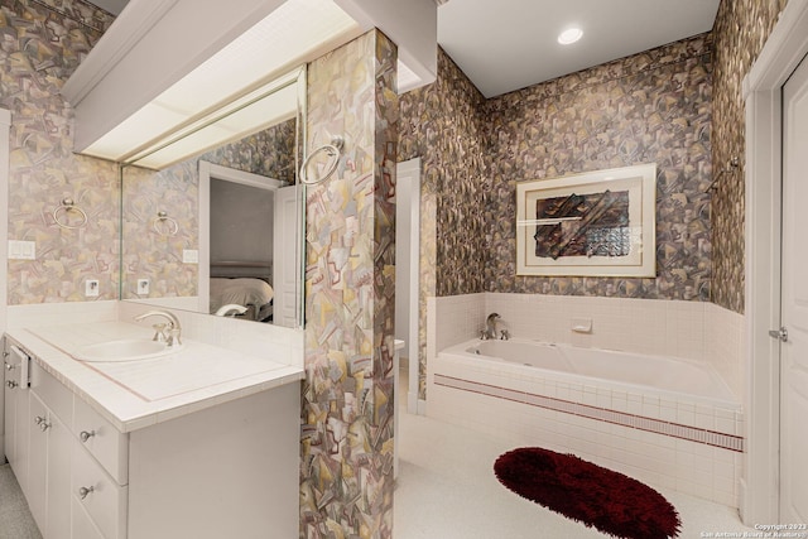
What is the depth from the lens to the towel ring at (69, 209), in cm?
228.5
